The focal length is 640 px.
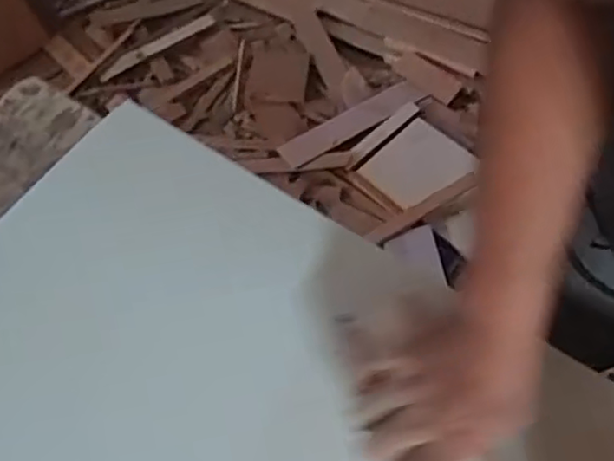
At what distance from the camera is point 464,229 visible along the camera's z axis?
54.69 inches

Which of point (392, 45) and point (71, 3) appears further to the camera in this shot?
point (71, 3)

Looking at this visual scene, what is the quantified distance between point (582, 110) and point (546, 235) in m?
0.082

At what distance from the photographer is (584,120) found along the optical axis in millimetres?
386

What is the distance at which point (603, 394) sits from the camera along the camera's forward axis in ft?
1.700

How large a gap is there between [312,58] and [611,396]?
1.357m

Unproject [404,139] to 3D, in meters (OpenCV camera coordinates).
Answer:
(0.237, -0.222, 1.541)

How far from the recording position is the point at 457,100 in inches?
61.97

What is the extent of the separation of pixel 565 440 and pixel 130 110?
0.525 m

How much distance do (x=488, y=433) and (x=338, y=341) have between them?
145 millimetres

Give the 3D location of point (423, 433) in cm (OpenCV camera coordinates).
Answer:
(8.1, 14.1, 43.9)

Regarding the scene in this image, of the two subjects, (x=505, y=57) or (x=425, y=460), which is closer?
(x=505, y=57)

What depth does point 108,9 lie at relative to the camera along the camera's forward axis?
187.3 cm

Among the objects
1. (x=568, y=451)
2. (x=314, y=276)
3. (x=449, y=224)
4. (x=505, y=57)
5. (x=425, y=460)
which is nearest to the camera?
(x=505, y=57)

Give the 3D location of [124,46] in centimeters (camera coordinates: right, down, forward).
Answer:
(-50.2, -50.7, 174.6)

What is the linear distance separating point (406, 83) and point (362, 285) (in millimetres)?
1164

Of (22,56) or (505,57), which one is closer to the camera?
(505,57)

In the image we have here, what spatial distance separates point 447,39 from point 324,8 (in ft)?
1.185

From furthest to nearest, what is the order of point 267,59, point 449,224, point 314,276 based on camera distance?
point 267,59 > point 449,224 > point 314,276

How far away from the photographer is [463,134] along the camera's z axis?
1.529 metres

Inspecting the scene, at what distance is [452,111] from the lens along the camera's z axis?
5.100 ft

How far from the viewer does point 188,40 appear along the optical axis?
5.808 feet

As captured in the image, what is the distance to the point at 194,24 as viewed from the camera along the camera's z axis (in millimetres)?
1804
